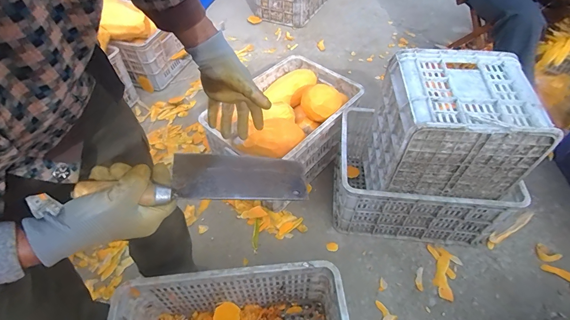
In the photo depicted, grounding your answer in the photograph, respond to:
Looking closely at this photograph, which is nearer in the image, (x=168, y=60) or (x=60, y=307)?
(x=60, y=307)

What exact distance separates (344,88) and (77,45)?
1054 mm

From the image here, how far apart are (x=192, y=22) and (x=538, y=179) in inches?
52.44

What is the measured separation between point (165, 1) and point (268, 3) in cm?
164.9

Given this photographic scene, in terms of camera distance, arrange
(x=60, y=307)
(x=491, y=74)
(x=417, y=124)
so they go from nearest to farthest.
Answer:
(x=60, y=307) → (x=417, y=124) → (x=491, y=74)

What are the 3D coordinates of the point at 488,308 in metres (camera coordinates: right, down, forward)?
(0.578, 0.424, 0.916)

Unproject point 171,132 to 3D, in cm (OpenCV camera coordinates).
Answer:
(-48.4, -12.0, 136.4)

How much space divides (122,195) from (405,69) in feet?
2.465

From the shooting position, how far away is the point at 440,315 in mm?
905

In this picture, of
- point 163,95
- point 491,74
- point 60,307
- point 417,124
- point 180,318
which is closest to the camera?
point 60,307

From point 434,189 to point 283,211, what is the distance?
1.597ft

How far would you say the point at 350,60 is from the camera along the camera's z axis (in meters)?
1.704

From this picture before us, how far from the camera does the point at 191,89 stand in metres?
1.539

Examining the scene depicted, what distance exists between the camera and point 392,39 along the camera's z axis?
1.811 meters

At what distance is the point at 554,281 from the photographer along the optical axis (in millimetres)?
958

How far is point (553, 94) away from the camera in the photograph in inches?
52.89

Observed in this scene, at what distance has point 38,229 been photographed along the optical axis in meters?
0.300

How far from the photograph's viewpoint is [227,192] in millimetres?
395

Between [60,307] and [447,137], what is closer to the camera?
[60,307]

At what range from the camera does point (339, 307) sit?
2.284 ft

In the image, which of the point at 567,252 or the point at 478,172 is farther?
the point at 567,252

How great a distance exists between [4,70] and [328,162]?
1.086m

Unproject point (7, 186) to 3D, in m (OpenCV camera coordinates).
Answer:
(-0.307, 0.030, 0.356)
